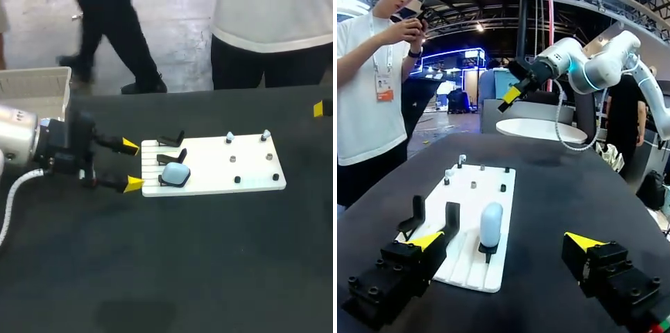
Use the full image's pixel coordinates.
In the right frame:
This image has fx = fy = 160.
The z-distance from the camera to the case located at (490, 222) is 0.166m.
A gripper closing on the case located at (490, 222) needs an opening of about 0.023m.
